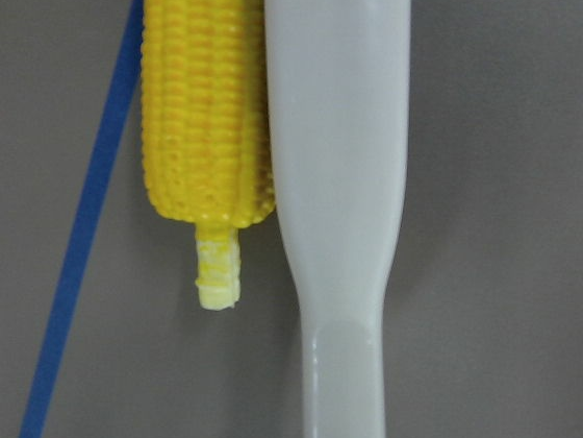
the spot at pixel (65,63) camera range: 19.6 cm
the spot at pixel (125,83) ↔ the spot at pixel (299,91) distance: 10.2 cm
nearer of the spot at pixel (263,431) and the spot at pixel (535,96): the spot at pixel (535,96)
